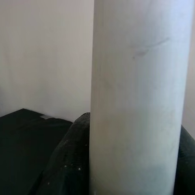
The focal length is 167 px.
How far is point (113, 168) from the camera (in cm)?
5.6
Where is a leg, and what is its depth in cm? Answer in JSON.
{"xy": [139, 93], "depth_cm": 5.4}
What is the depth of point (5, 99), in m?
0.858
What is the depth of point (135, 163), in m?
0.054
